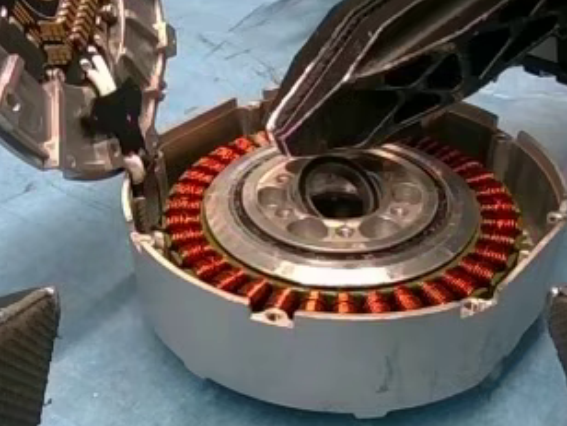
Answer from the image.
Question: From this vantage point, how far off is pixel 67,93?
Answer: 14.6 centimetres

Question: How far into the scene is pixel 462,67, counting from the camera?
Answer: 14.5 centimetres

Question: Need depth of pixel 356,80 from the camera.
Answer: 14.0 centimetres

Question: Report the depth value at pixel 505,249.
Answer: 14.6 centimetres

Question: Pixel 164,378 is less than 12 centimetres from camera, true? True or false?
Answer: false

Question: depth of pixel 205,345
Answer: 13.6 centimetres

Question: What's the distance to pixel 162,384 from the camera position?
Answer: 15.2 centimetres

